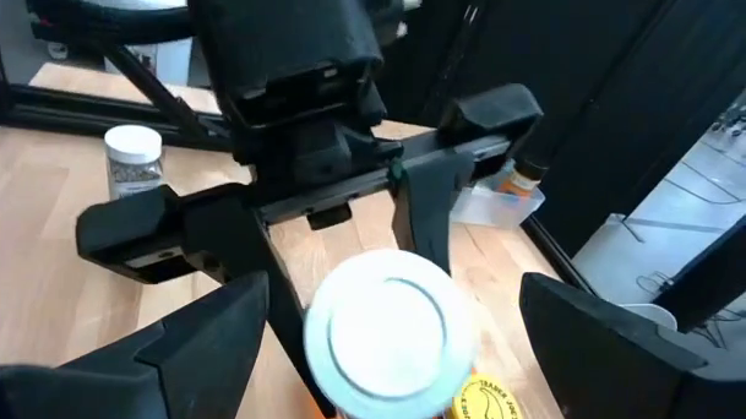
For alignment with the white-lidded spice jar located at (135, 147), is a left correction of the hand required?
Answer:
yes
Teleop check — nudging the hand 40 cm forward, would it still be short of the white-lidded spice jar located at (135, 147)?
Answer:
no
